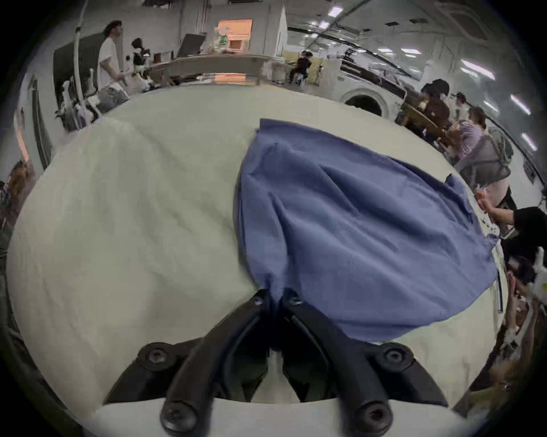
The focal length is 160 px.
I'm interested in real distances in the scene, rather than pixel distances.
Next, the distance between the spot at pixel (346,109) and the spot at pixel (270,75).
544.0 centimetres
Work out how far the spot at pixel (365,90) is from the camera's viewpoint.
78.0 centimetres
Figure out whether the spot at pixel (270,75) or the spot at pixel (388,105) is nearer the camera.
the spot at pixel (388,105)
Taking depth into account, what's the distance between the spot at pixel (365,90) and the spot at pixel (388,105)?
22.7 centimetres
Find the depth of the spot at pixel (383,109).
86.3 centimetres
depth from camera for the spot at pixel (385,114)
88.9 centimetres
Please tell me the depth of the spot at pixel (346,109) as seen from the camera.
55.2 centimetres
